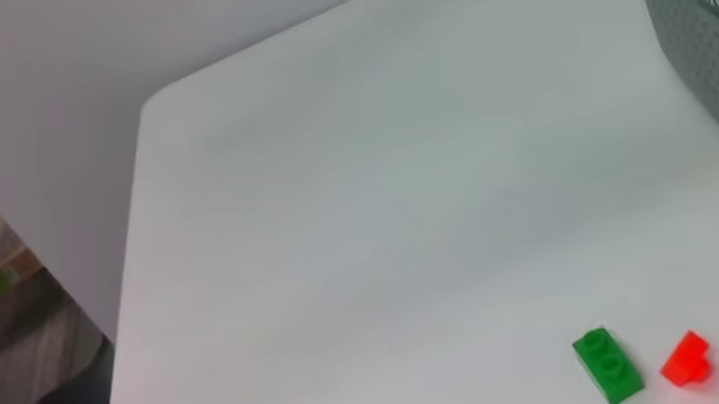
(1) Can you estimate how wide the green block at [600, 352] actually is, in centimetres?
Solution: 1.6 centimetres wide.
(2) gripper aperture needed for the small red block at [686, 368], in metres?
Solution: Approximately 0.014 metres.
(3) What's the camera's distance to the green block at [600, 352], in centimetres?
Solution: Looks like 38.7 centimetres.
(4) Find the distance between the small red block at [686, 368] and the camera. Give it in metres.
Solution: I'd say 0.364 metres.
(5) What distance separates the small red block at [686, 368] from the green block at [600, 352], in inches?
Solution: They're about 1.5 inches apart.
